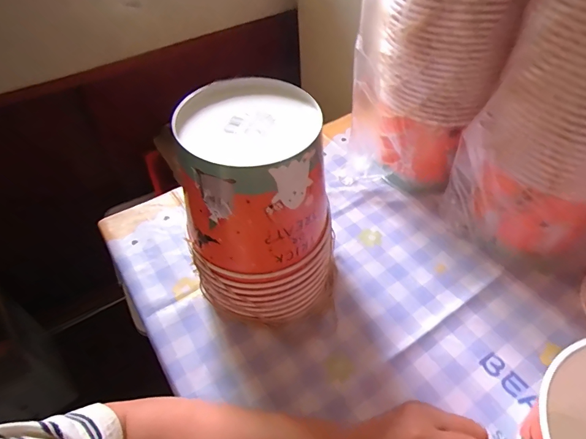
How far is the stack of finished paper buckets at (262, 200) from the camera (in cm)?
42.2
